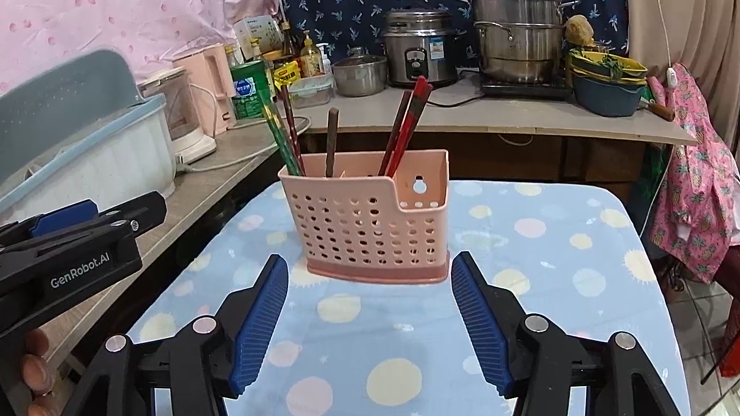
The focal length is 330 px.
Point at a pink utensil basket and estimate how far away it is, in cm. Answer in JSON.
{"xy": [366, 226], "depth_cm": 35.1}
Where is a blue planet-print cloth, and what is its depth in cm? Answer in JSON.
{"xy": [372, 405], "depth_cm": 24.5}
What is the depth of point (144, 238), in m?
0.426
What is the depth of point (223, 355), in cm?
6.7
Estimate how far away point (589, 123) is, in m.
0.658
